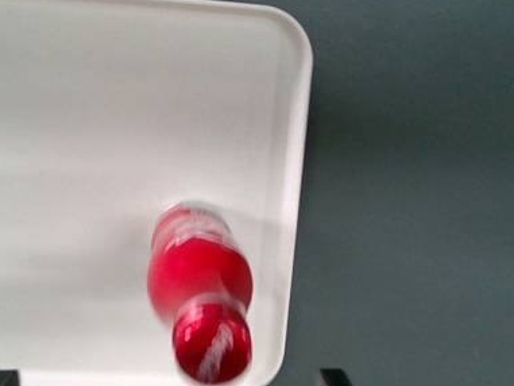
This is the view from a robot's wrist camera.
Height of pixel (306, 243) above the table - 0 cm
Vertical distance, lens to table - 34 cm
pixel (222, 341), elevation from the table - 15 cm
